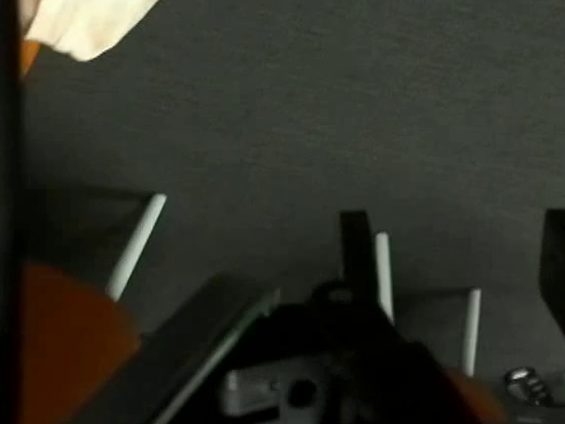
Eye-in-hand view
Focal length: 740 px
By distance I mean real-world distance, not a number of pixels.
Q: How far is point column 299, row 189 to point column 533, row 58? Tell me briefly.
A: roughly 2.0 ft
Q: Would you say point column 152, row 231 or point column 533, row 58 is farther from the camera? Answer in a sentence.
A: That's point column 152, row 231.
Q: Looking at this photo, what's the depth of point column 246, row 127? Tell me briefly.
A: Estimated at 5.4 ft.
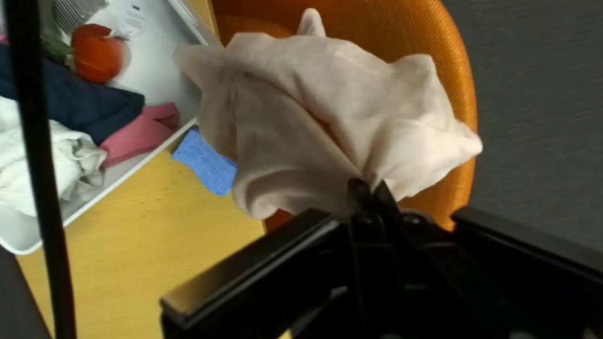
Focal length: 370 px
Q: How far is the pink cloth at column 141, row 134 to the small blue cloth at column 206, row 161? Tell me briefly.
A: roughly 0.3 ft
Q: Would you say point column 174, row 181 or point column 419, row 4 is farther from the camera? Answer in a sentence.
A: That's point column 174, row 181.
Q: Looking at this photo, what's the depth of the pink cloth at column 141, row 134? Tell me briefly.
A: Estimated at 1.8 ft.
